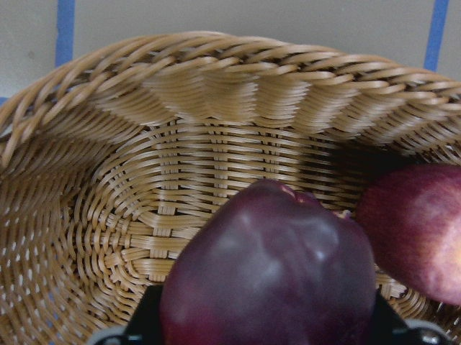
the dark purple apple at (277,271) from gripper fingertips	5 cm
